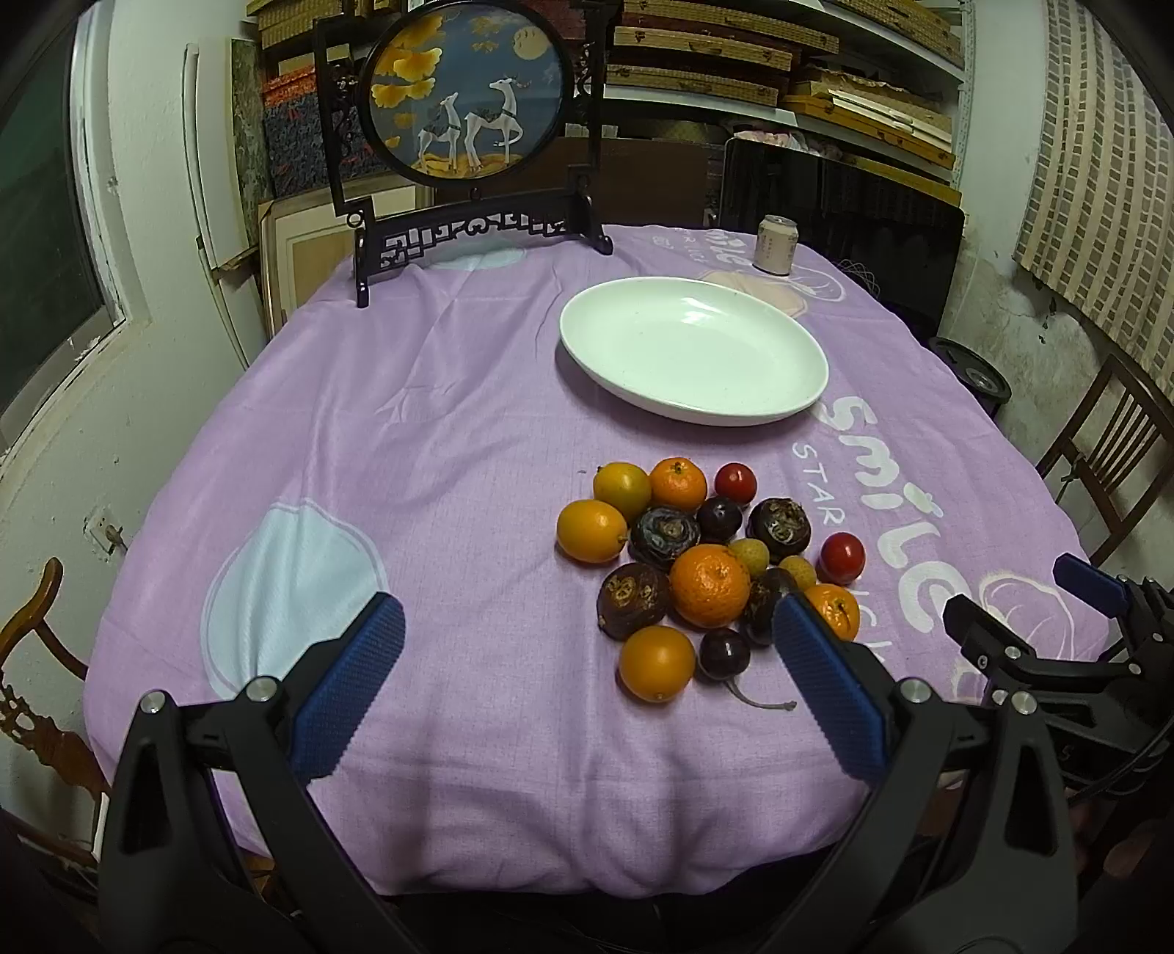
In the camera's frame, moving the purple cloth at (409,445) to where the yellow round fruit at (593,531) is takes 13.6 centimetres to the right, 5.0 centimetres down and 7.9 centimetres back.
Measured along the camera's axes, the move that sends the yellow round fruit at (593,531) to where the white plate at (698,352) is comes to 10.5 centimetres to the right, 14.5 centimetres up and 17.9 centimetres forward.
